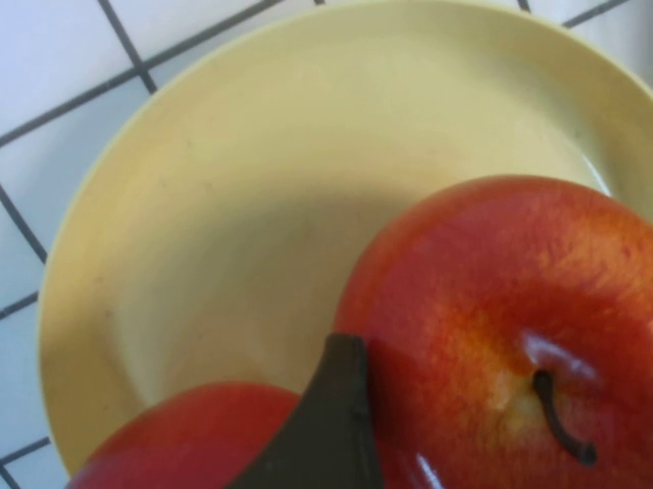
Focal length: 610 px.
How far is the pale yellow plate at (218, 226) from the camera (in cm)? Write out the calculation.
True size ≈ 17.2 cm
Edge pixels: (40, 327), (599, 54)
Size in the image = √((599 - 40)² + (327 - 54)²) = 622 px
Depth = focal length × true size / size in the image = 610 × 17.2 / 622 = 16.9 cm
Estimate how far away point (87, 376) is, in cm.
18.6
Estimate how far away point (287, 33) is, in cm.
16.9
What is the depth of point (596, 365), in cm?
10.0
